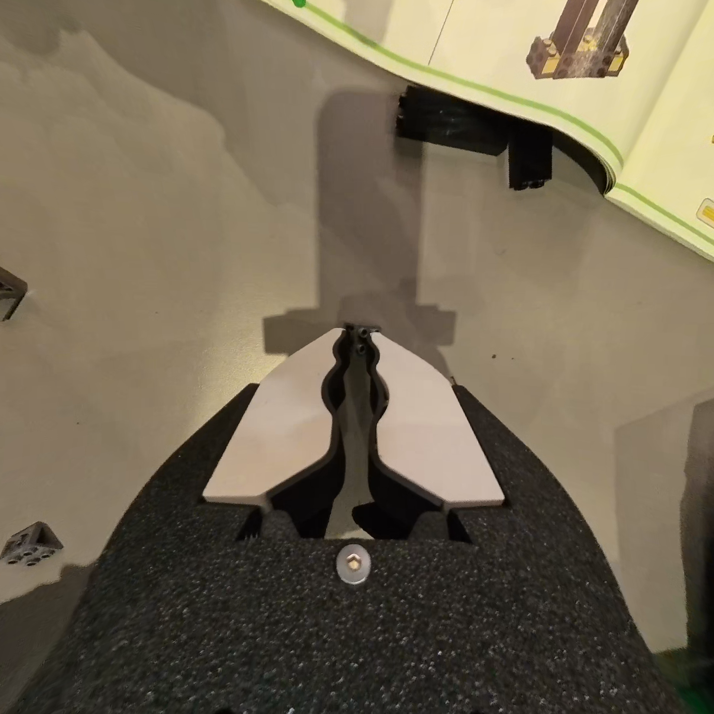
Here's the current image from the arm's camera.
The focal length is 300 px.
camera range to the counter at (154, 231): 5.2 inches
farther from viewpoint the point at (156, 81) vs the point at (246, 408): The point at (156, 81)
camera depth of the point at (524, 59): 4.8 inches
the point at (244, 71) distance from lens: 4.8 inches
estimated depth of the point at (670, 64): 5.1 inches
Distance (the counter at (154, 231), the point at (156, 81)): 2.3 inches
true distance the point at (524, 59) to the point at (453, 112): 1.3 inches
